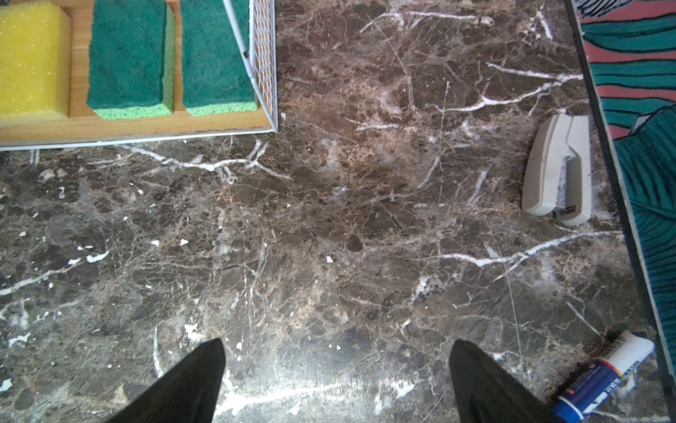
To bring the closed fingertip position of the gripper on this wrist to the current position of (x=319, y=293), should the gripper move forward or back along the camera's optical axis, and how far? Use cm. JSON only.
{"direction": "forward", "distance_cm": 14.5}

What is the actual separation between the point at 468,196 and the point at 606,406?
227 millimetres

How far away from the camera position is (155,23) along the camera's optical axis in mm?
248

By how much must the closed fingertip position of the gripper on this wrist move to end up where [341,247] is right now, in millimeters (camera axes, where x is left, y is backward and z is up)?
(-7, -153, 21)

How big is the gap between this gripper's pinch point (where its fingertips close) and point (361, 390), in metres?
0.169

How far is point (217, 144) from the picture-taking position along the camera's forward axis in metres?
0.263

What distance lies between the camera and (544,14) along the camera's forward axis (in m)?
0.301

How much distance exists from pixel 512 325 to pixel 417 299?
100 millimetres

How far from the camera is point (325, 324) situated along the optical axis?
0.772 feet

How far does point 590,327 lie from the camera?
24.1 centimetres

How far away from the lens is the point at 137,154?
25.8 cm

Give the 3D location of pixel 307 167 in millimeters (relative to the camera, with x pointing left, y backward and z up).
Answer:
(30, -261, 51)

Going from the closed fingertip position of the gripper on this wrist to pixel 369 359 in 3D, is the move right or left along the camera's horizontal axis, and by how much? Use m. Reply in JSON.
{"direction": "right", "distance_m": 0.033}

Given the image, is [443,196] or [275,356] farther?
[443,196]

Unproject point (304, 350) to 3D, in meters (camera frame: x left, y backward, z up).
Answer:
(0.030, -0.231, -0.121)

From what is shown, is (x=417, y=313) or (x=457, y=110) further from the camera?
(x=457, y=110)

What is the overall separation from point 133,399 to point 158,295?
0.283ft

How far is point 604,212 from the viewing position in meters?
0.261

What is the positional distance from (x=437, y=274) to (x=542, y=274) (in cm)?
11.1

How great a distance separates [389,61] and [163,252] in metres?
0.321

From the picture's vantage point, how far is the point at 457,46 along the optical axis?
0.952 ft

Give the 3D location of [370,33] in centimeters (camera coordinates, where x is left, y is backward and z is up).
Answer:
(-4.4, -28.9, 20.9)

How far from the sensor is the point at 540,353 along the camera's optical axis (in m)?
0.236

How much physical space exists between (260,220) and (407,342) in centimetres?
18.7

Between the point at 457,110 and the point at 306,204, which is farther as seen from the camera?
the point at 457,110
